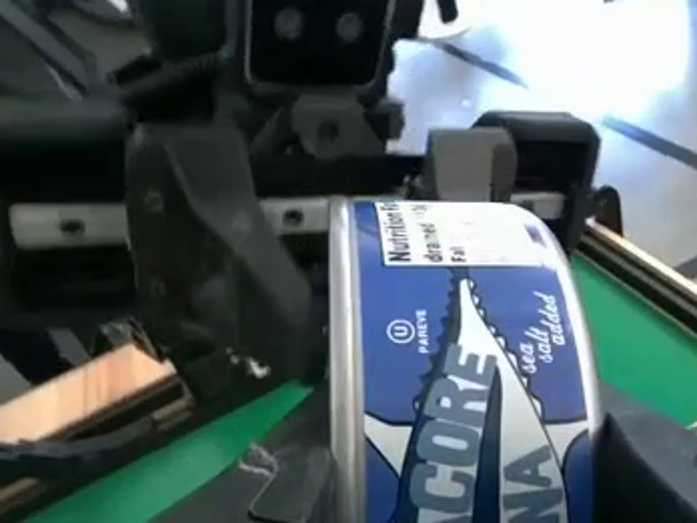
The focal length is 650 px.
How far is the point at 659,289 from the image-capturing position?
53.0 cm

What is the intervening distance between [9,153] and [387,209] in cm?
11.9

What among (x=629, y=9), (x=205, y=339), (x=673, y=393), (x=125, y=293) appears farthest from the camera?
(x=629, y=9)

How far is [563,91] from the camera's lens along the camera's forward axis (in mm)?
2909

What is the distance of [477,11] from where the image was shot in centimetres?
428.4

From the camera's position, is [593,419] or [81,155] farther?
[81,155]

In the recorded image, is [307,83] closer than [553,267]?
No

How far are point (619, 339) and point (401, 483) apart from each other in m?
0.49

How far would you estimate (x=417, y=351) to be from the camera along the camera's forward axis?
0.262 ft

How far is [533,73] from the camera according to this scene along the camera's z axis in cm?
318.3

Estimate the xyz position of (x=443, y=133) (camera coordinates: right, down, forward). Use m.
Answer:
(0.029, -0.039, 0.196)

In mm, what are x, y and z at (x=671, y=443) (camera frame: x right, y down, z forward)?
(38, 21, 72)

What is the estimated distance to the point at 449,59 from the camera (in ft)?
12.25

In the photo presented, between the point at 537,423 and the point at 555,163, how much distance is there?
15.9 cm

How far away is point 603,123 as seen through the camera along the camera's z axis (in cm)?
256.8

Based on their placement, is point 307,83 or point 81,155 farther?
point 307,83

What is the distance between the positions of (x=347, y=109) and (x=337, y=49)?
18 mm

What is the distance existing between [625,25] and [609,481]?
3755 mm

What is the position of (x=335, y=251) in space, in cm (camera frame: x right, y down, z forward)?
(-0.2, -0.1, 9.3)

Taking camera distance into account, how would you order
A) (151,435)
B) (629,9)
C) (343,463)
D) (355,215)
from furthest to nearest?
(629,9), (151,435), (355,215), (343,463)

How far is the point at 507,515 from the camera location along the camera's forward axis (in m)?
0.07

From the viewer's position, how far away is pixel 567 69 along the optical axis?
10.173 ft
